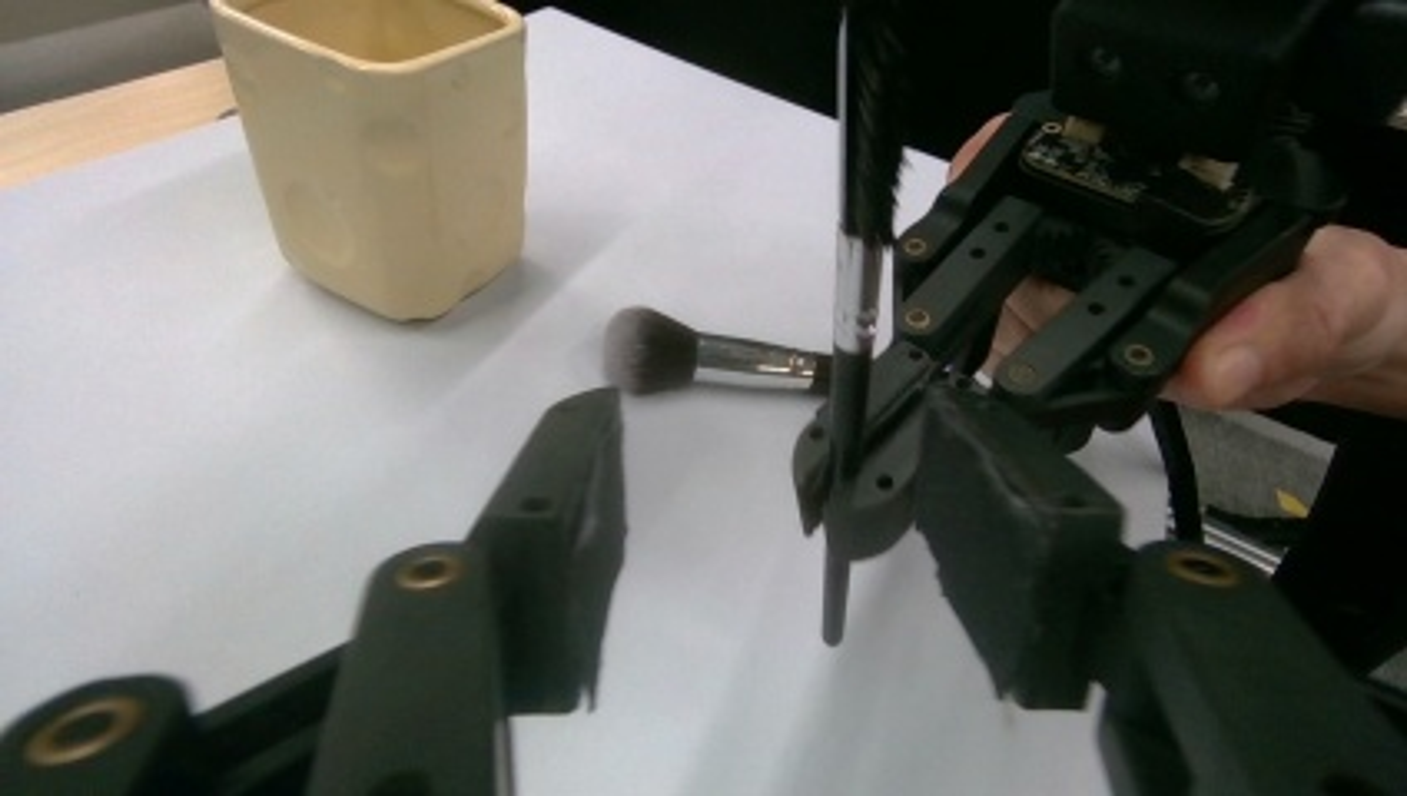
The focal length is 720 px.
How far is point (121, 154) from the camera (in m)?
0.34
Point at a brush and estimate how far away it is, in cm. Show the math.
Position in the image: (662, 356)
Opposite edges: (605, 349), (798, 349)
Size in pixels = 798 - 605 = 193 px
Physical size: about 8.0 cm
Depth = focal length * physical size / size in pixels = 720 * 8.0 / 193 = 29.8 cm
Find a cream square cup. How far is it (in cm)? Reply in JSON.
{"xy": [379, 84], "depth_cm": 22.0}
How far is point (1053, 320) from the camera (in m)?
0.15
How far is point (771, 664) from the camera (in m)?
0.22
